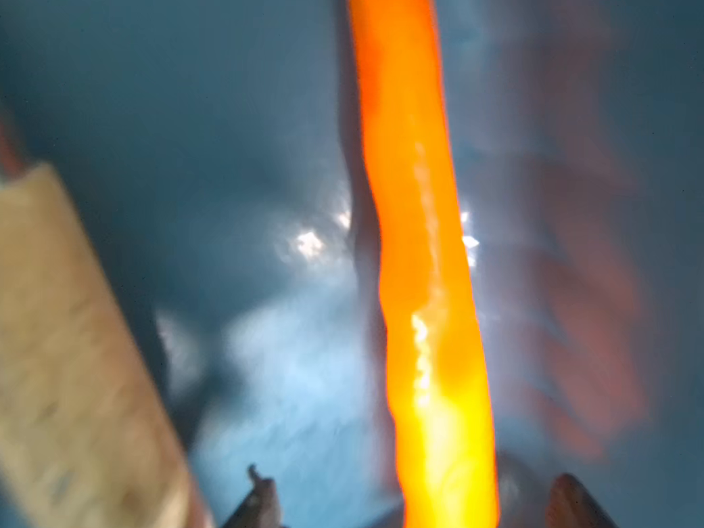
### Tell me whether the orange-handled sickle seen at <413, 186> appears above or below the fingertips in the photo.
Above

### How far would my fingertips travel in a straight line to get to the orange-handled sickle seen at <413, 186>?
Approx. 0.06 m

